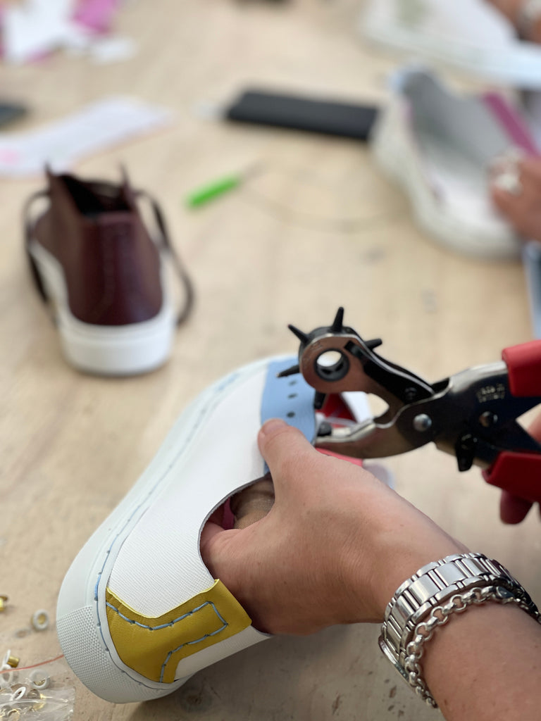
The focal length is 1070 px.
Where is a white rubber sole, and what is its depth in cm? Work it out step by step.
Position in the image: (427, 201)
Edge pixels: (372, 131), (496, 258)
Apparent size = sqrt((496 - 372)**2 + (258 - 131)**2) = 177 px
Real size ~ 15.3 cm
Distance = focal length * real size / apparent size = 1070 * 15.3 / 177 = 92.5 cm
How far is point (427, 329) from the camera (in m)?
0.81
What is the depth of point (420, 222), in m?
0.95
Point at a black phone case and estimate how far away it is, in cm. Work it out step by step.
Position in the image: (303, 115)
Edge pixels: (231, 106), (372, 122)
Apparent size = sqrt((372 - 231)**2 + (122 - 106)**2) = 142 px
Real size ~ 14.8 cm
Distance = focal length * real size / apparent size = 1070 * 14.8 / 142 = 111.5 cm
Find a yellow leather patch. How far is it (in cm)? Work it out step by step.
Position in the image: (173, 631)
Edge pixels: (115, 645), (245, 612)
Apparent size = sqrt((245 - 115)**2 + (645 - 612)**2) = 134 px
Real size ~ 6.4 cm
Distance = focal length * real size / apparent size = 1070 * 6.4 / 134 = 51.1 cm
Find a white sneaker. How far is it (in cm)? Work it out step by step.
Position in the image: (158, 553)
Edge pixels: (100, 694), (268, 360)
Apparent size = sqrt((268 - 100)**2 + (694 - 360)**2) = 374 px
Real size ~ 18.4 cm
Distance = focal length * real size / apparent size = 1070 * 18.4 / 374 = 52.6 cm
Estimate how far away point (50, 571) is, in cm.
58.4
